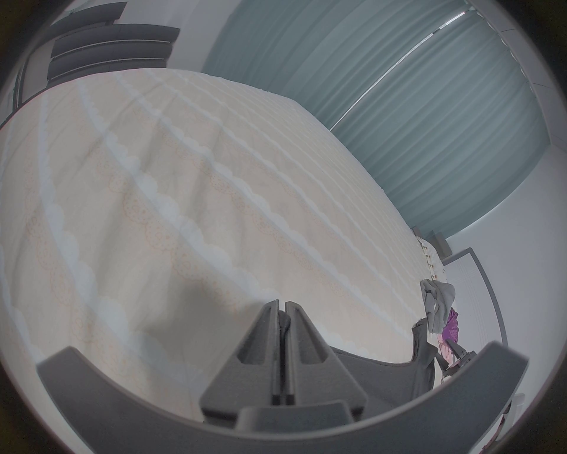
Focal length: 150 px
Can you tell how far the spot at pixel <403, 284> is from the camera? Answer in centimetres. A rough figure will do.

Around 32 cm

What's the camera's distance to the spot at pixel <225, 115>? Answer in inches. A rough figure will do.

Around 9 in

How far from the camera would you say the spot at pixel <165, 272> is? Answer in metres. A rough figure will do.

Around 0.08 m

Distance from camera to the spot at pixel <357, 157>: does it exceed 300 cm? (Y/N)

N

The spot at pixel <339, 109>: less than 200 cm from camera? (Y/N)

Y

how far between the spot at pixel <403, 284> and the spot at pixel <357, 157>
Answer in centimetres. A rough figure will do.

Around 120 cm

